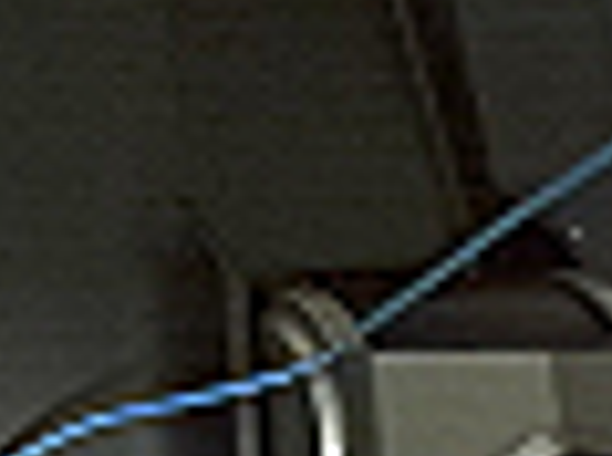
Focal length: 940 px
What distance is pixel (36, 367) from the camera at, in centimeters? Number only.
41.3
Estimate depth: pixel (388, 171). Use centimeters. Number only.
57.8
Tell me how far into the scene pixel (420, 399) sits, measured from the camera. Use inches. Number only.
14.1
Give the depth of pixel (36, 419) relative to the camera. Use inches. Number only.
16.1
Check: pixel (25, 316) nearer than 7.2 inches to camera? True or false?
False
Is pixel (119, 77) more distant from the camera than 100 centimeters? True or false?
False
